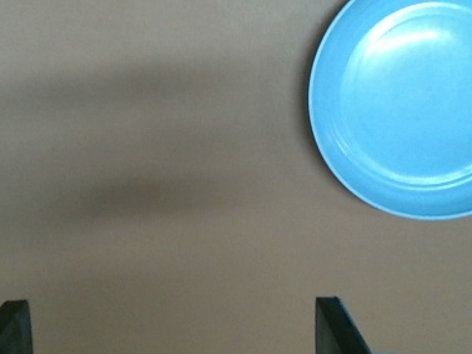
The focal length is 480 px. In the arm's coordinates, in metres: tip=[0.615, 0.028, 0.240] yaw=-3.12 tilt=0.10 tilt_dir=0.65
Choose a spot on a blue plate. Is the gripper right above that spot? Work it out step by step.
Blue plate: pixel (446, 81)
Spot straight below the gripper: (214, 148)
Offset right in the picture ≈ 0.181 m
Offset up in the picture ≈ 0.055 m
Picture right, in the arm's axes = (cos(yaw), sin(yaw)) = (cos(-3.12), sin(-3.12)) = (-1.000, -0.022)
Picture up, in the arm's axes = (-sin(yaw), cos(yaw)) = (0.022, -1.000)
Move = offset right × picture right + offset up × picture up = 0.181 × (-1.000, -0.022) + 0.055 × (0.022, -1.000) = (-0.180, -0.059) m
Target = tip + move = (0.615, 0.028) + (-0.180, -0.059) = (0.435, -0.031) m
Distance to move = √((-0.180)² + (-0.059)²) = 0.189 m
Lined up (within 0.02 m)? 0.189 ≥ 0.02, so no
